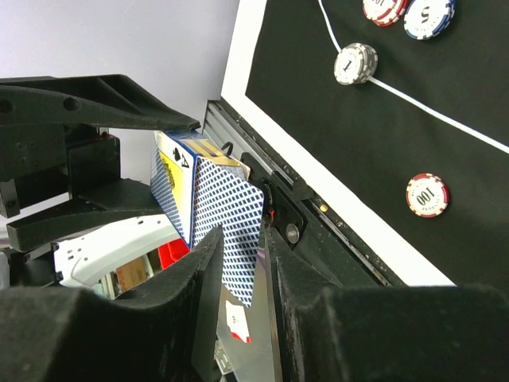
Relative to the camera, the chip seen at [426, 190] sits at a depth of 0.295 metres.
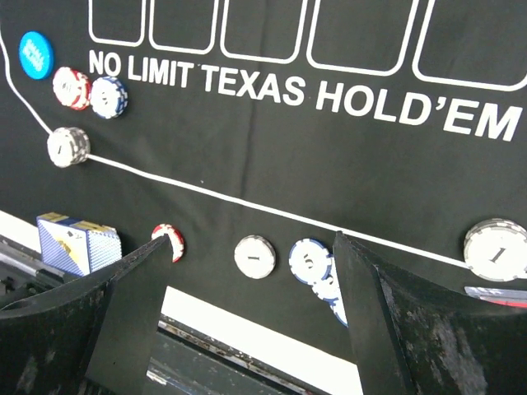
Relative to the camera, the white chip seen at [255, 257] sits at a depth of 0.300 metres.
